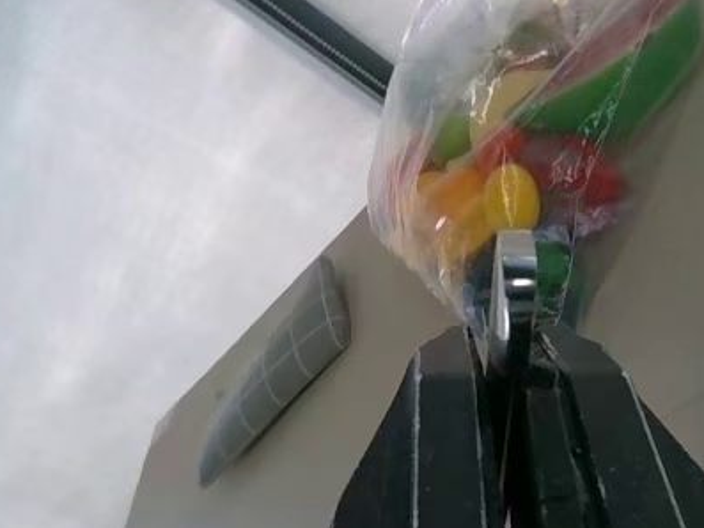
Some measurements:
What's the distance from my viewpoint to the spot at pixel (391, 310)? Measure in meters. 0.540 meters
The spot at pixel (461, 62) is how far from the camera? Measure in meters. 0.441 meters
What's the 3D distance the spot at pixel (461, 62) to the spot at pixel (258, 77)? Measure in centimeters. 43.1 centimeters
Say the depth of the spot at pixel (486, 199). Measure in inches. 14.1 inches
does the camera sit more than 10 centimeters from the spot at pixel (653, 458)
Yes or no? No
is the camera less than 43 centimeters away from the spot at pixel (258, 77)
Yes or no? No
